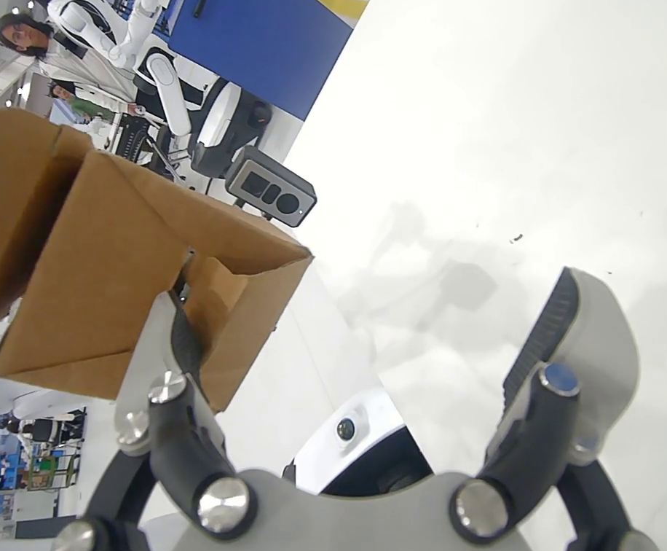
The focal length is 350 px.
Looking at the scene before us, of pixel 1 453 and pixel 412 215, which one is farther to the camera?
pixel 1 453

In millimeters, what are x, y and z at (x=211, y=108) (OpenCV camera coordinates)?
(-752, -1064, 2231)

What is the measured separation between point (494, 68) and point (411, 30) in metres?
0.173

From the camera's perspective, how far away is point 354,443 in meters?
0.769

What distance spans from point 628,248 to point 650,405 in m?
0.106

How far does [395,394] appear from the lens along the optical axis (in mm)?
363

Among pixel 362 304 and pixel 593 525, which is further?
pixel 362 304

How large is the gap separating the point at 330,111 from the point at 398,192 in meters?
0.245

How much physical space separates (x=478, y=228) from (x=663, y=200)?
13.6 cm

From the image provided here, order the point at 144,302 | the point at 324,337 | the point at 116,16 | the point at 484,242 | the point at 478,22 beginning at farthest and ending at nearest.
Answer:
the point at 116,16
the point at 324,337
the point at 478,22
the point at 484,242
the point at 144,302

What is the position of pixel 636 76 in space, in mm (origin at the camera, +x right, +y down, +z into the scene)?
(236, -154, 248)

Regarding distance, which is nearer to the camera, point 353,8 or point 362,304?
point 362,304

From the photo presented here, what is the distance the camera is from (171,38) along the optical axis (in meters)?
1.165

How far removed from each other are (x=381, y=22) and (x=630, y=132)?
413mm

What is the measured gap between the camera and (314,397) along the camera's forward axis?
5.216 ft

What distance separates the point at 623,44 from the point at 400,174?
23.0 cm

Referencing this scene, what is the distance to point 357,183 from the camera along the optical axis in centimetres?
48.0

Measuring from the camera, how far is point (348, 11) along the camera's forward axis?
1.921 meters

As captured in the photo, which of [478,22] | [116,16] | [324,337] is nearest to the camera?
[478,22]

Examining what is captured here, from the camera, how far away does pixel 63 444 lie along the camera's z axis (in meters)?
4.076

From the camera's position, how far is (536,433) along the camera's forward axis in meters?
0.062

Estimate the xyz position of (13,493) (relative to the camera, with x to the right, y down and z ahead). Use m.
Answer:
(-3.523, 2.395, 3.727)

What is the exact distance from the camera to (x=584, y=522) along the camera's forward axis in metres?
0.070
